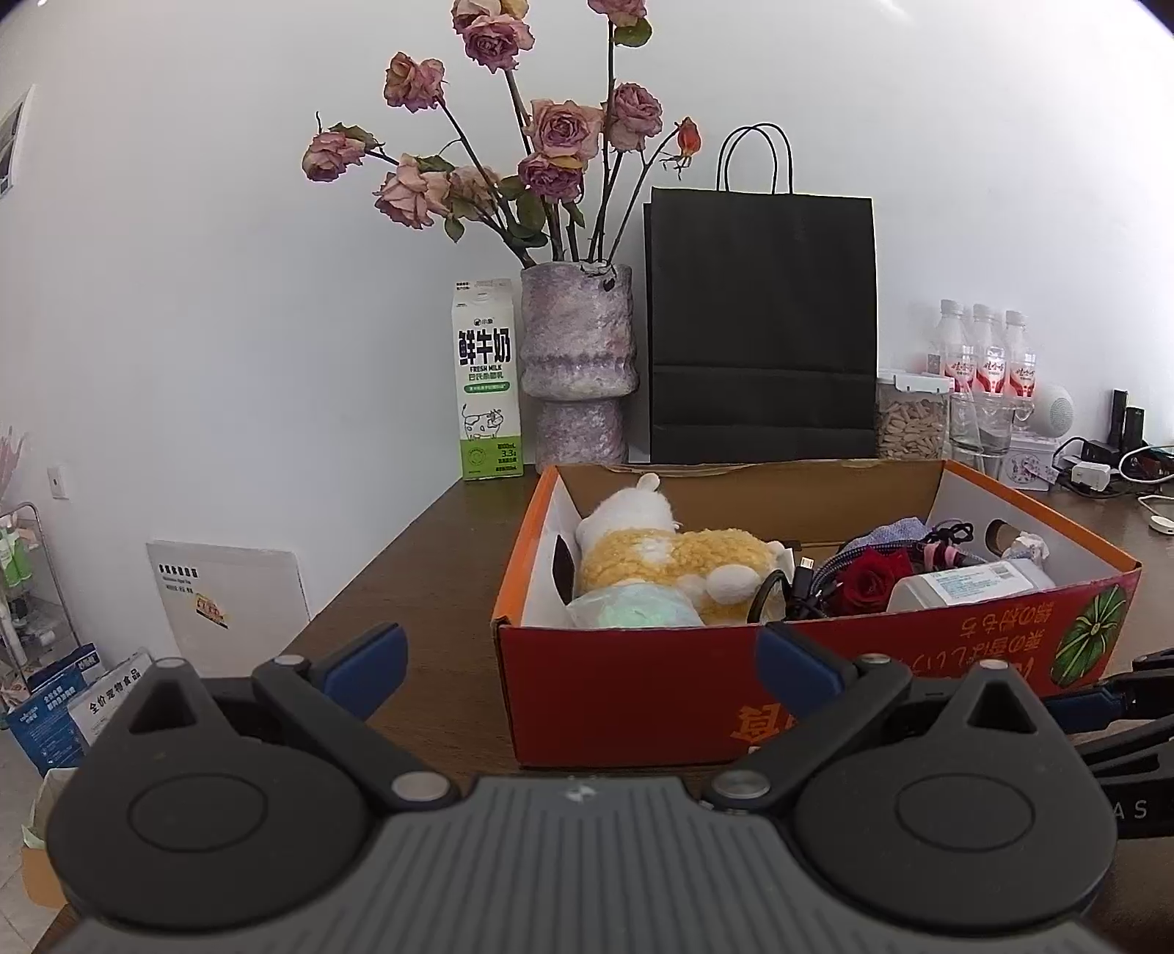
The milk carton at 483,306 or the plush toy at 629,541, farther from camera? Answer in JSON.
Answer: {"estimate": "milk carton"}
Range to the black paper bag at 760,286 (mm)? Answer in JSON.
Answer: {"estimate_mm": 531}
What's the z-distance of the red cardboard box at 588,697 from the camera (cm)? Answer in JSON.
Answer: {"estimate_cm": 18.6}
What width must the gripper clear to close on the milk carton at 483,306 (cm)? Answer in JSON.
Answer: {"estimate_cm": 6.9}
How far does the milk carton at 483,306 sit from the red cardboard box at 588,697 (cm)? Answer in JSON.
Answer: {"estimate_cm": 49.8}
